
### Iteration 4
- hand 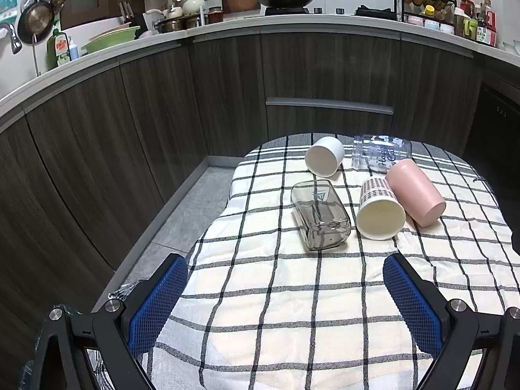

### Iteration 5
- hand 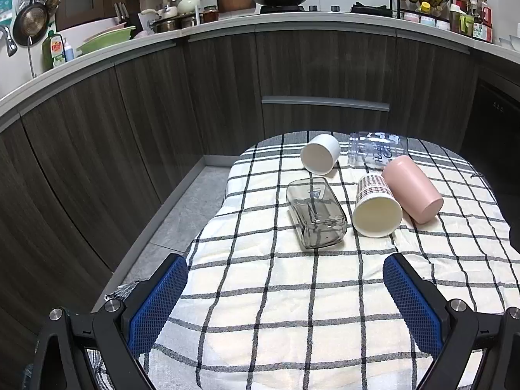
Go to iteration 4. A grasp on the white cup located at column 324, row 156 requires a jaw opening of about 7 centimetres.
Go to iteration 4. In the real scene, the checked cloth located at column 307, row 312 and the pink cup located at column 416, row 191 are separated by 25 centimetres, point to point.
